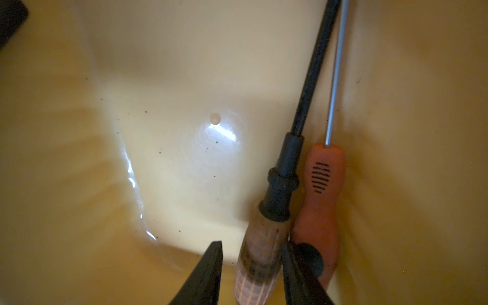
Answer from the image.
1. Which way and how far, horizontally and vertically, to line the fingers up with the orange-handled screwdriver at (319, 197)?
A. 37 mm to the right, then 29 mm up
B. 37 mm to the right, then 29 mm down
C. 37 mm to the left, then 29 mm up
D. 37 mm to the left, then 29 mm down
A.
2. Forward gap along the gripper's pointing direction between gripper tips and the orange-handled screwdriver at (319, 197)? Roughly is fine.
7 mm
